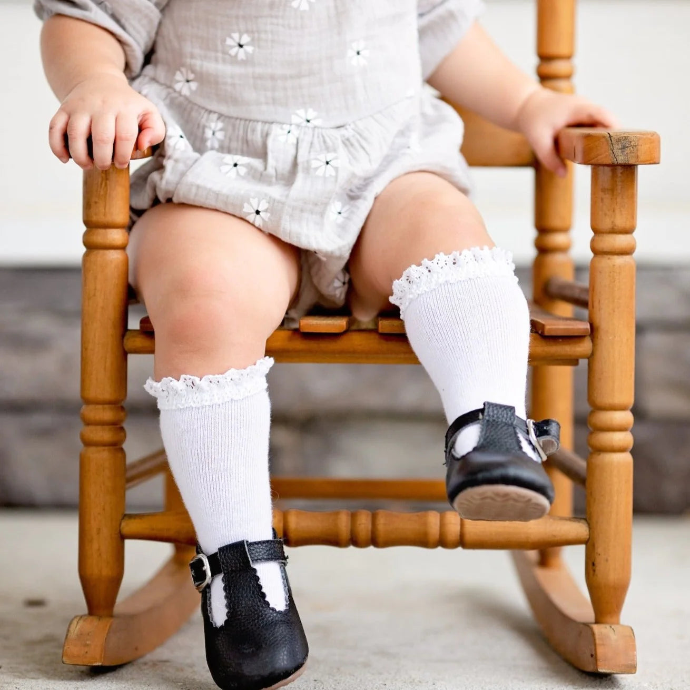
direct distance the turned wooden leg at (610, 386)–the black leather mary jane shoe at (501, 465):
158 millimeters.
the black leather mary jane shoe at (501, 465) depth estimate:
773 millimeters.
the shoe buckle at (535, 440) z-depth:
817 millimeters.
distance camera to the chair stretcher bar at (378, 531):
906 millimeters.
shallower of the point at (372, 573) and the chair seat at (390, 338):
The chair seat at (390, 338).
